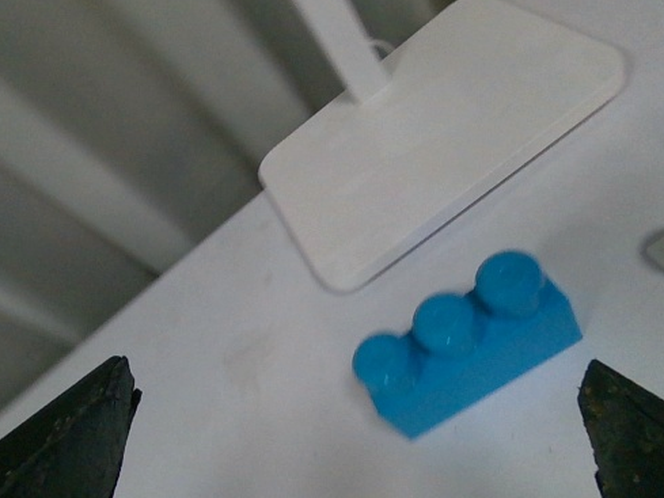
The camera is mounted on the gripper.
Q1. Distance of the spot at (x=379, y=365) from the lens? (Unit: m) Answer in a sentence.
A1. From the lens, the spot at (x=379, y=365) is about 0.237 m away.

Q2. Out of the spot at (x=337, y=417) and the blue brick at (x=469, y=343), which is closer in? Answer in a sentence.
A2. In the depth comparison of the spot at (x=337, y=417) and the blue brick at (x=469, y=343), the closer one is the blue brick at (x=469, y=343).

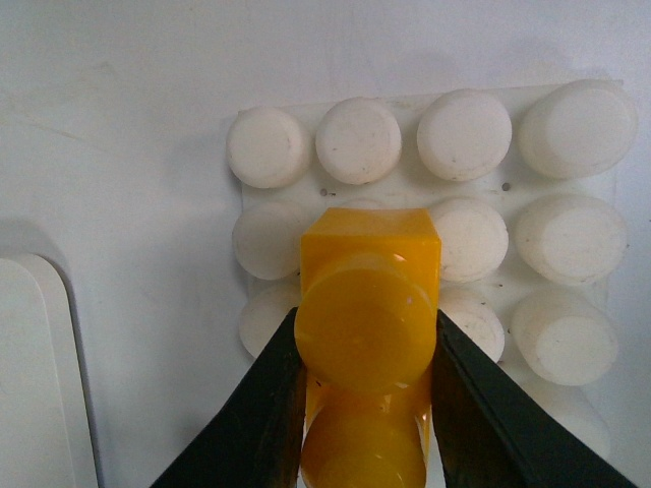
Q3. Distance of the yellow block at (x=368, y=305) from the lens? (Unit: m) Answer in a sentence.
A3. From the lens, the yellow block at (x=368, y=305) is about 0.075 m away.

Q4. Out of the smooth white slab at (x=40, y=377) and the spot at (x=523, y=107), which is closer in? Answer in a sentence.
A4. In the depth comparison of the smooth white slab at (x=40, y=377) and the spot at (x=523, y=107), the closer one is the spot at (x=523, y=107).

